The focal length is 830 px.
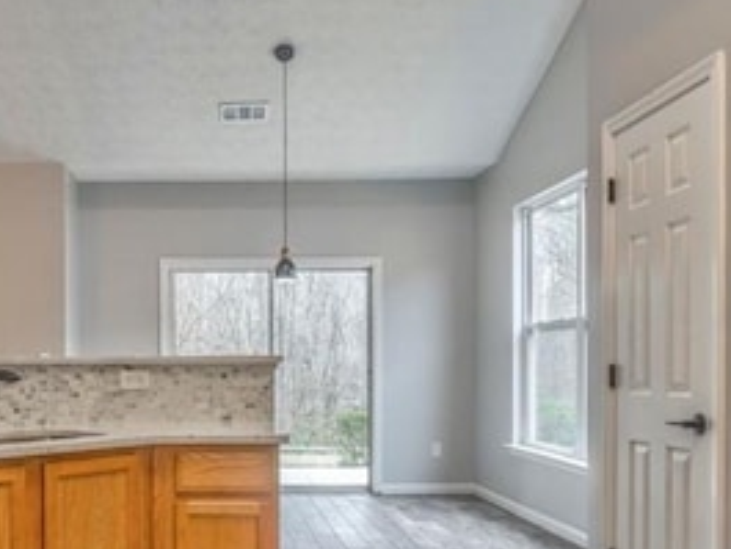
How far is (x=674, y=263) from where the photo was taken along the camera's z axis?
3.26 meters

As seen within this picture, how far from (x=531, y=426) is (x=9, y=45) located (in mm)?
4583

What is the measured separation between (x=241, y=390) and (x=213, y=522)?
1.91ft

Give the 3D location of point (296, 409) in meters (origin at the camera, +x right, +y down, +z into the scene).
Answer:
(-0.63, 1.21, 7.32)

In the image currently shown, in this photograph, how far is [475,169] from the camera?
742 cm

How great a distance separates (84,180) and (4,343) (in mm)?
1622

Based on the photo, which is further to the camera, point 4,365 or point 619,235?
point 619,235

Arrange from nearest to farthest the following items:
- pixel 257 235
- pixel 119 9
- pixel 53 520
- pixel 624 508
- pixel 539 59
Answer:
pixel 53 520
pixel 624 508
pixel 119 9
pixel 539 59
pixel 257 235

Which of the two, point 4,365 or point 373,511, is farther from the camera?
point 373,511

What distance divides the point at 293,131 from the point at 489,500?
3.35 m

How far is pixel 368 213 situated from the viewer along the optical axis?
24.6 feet

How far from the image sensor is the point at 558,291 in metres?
6.34

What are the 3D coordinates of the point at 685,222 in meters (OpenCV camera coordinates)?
(1.07, -0.16, 3.21)

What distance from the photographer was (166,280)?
7092 millimetres

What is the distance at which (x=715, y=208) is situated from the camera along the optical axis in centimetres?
304

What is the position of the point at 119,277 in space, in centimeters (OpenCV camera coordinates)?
(-215, 2, 704)

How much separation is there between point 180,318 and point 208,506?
14.9ft

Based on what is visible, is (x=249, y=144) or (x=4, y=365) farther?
(x=249, y=144)

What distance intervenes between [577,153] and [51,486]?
436 cm

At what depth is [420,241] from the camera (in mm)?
7553

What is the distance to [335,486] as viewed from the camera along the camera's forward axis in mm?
7212

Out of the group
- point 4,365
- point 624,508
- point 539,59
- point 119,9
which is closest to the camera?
point 4,365

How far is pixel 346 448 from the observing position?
24.1 feet
